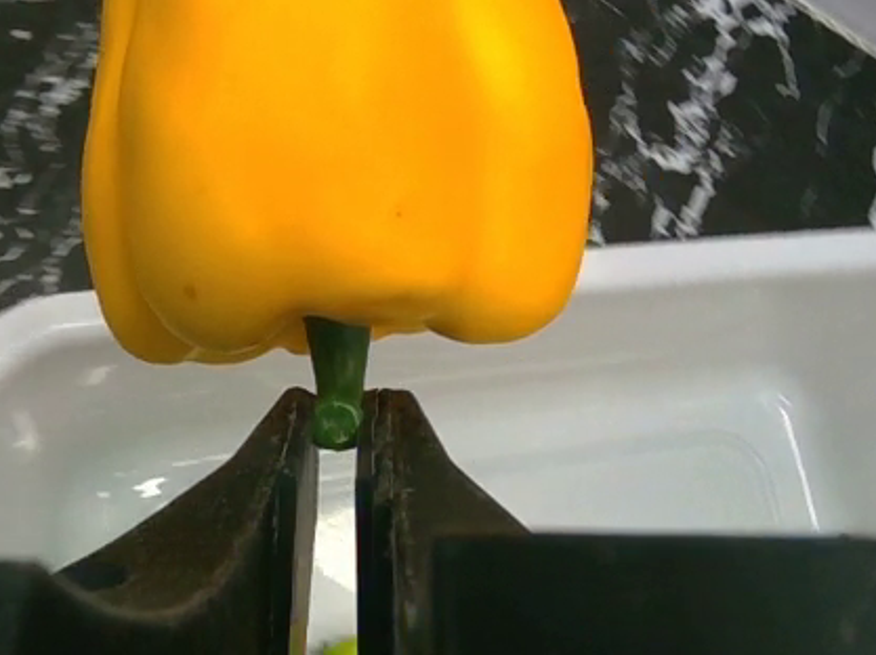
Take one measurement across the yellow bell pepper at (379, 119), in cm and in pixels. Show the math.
Actual size ≈ 6.7 cm
Opposite edges: (94, 88), (589, 143)
Size in pixels = √((589 - 94)² + (143 - 88)²) = 498 px
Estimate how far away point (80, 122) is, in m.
0.430
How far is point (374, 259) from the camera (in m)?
0.108
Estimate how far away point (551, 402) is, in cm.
44.4
